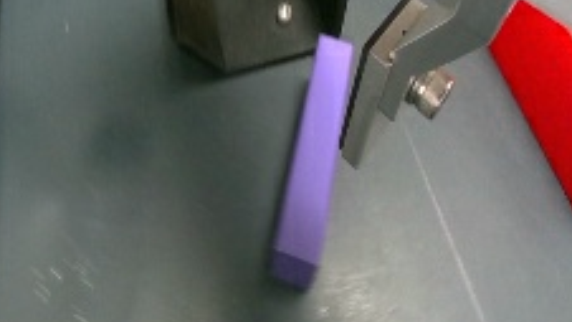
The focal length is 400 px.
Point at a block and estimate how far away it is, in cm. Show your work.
Location: (302, 231)
Edges: (293, 158), (335, 166)
Apparent size = sqrt((335 - 293)^2 + (166 - 158)^2) = 43 px
Real size ≈ 2.1 cm
Depth = focal length * real size / apparent size = 400 * 2.1 / 43 = 19.5 cm
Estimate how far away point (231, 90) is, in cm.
25.2
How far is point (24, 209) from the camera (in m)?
0.22
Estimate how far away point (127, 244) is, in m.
0.21
